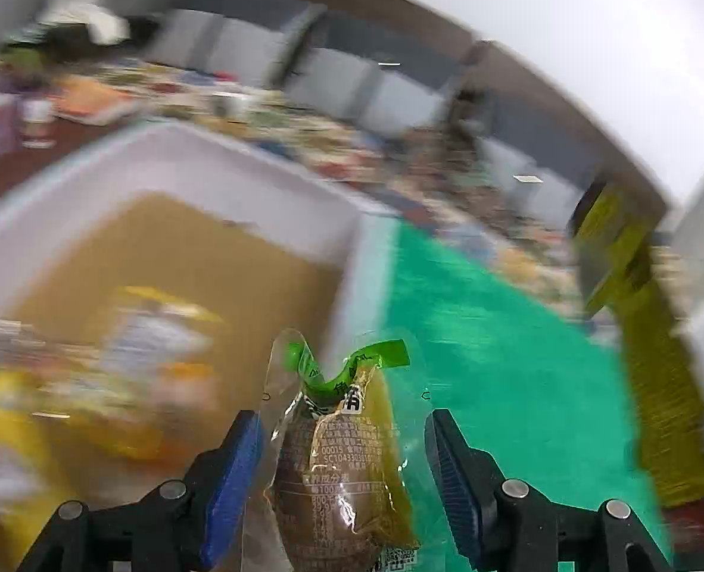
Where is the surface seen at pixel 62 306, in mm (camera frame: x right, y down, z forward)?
(-263, 11, 258)

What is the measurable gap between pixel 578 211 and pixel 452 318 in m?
1.187

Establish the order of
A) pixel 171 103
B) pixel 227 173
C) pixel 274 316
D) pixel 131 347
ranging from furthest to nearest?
1. pixel 171 103
2. pixel 227 173
3. pixel 274 316
4. pixel 131 347

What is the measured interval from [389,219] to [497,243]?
74.8 cm

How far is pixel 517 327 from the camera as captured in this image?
0.586 m

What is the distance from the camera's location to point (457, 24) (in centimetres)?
115.3

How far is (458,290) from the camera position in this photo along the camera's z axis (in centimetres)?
57.6

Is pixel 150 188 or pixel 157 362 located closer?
pixel 157 362

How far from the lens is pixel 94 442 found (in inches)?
7.82

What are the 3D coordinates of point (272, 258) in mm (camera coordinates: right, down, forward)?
(-95, -34, 432)

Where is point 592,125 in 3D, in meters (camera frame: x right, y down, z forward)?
(1.053, -0.737, 1.248)

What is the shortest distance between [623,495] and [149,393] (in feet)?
2.211

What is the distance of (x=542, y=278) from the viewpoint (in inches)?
40.66

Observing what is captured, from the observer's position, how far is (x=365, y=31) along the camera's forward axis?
44.03 inches

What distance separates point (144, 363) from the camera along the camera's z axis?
0.265m

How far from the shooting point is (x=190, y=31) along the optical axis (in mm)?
1048

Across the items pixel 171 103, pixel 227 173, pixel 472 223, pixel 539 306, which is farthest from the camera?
pixel 472 223

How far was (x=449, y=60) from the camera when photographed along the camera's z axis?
1.172 metres

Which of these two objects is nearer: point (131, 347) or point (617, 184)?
point (131, 347)

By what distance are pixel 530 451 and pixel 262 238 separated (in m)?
0.433

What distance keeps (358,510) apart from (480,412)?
36.0 centimetres

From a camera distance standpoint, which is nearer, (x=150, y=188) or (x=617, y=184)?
(x=150, y=188)

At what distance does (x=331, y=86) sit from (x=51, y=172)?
1.108 meters
